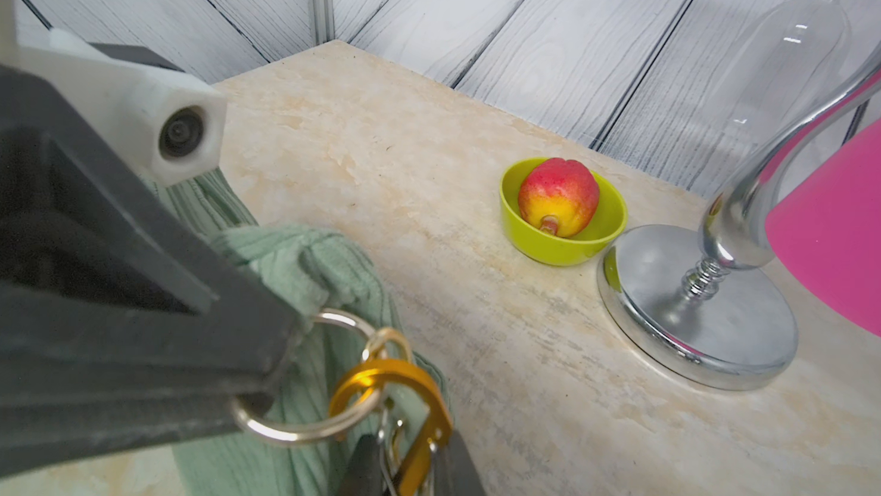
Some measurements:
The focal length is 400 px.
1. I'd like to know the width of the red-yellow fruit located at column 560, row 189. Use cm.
The red-yellow fruit located at column 560, row 189 has a width of 6.3 centimetres.
